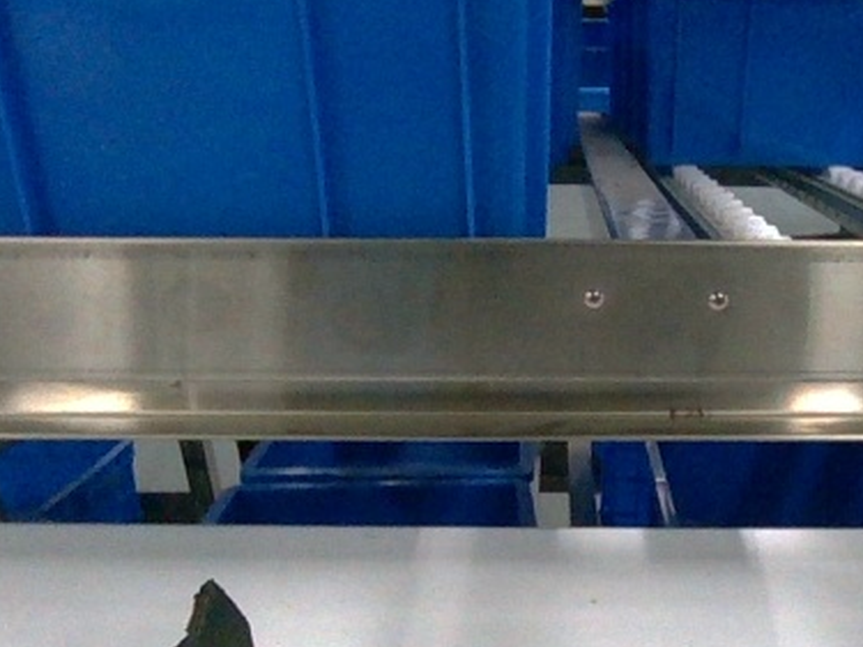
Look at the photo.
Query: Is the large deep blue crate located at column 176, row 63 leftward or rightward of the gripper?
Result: left
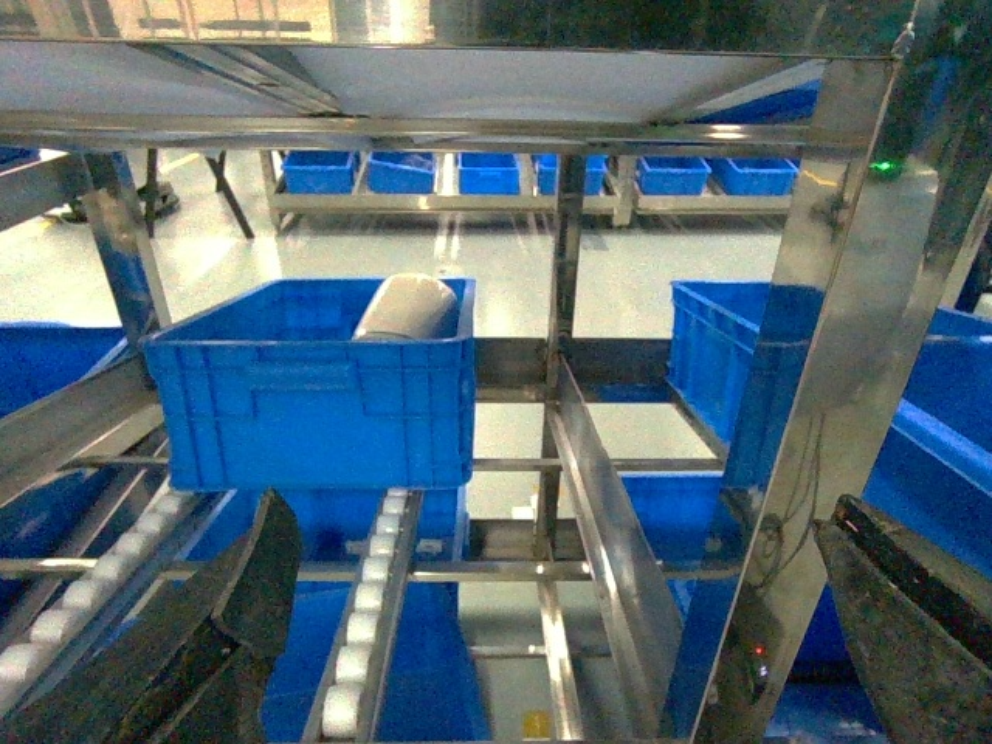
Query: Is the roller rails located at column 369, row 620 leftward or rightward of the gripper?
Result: left
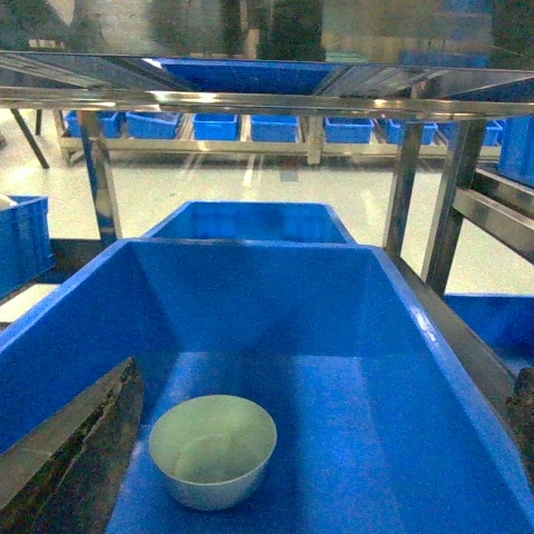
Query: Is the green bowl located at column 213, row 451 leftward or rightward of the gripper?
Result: left
